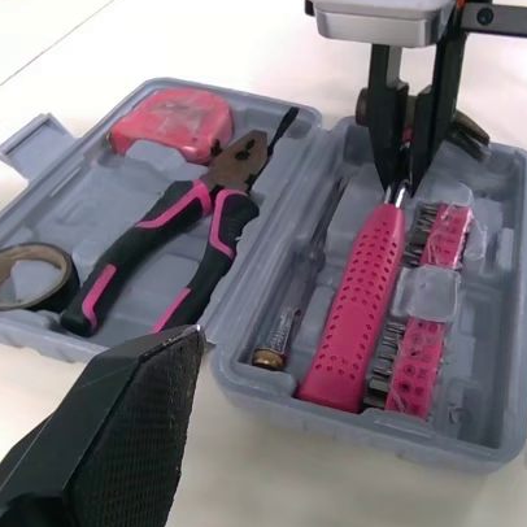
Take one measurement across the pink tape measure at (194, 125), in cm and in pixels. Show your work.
Physical span ≈ 6.3 cm
Endpoints: (123, 116), (233, 130)
Apparent span = √((233 − 123)² + (130 − 116)²) = 111 px
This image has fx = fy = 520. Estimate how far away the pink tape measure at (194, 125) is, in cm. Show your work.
Distance = focal length × physical span / apparent span = 520 × 6.3 / 111 = 29.5 cm
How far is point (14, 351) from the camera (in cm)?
21.3
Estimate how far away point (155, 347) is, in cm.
8.1
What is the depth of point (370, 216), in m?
0.26
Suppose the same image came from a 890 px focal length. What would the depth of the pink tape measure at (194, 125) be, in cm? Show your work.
Distance = focal length × physical span / apparent span = 890 × 6.3 / 111 = 50.5 cm
